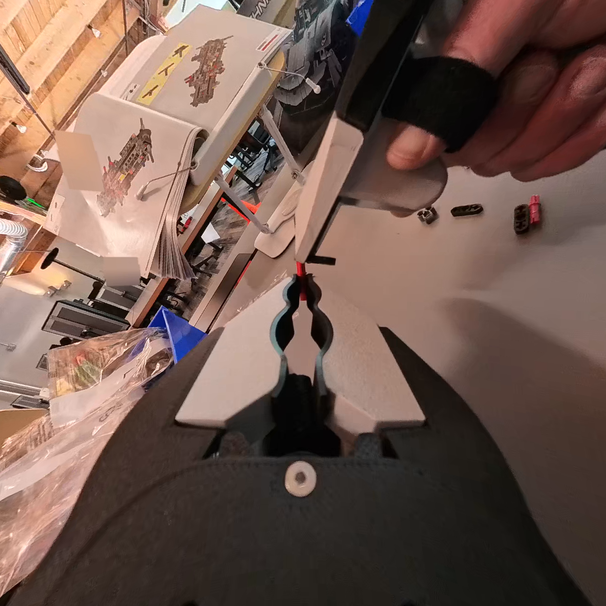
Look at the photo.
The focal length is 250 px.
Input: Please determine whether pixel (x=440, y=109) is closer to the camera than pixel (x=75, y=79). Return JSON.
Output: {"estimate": true}
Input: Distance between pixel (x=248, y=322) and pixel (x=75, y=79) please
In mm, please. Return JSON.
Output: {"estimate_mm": 7345}
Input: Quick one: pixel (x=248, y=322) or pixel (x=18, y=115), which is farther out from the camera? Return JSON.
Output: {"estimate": "pixel (x=18, y=115)"}
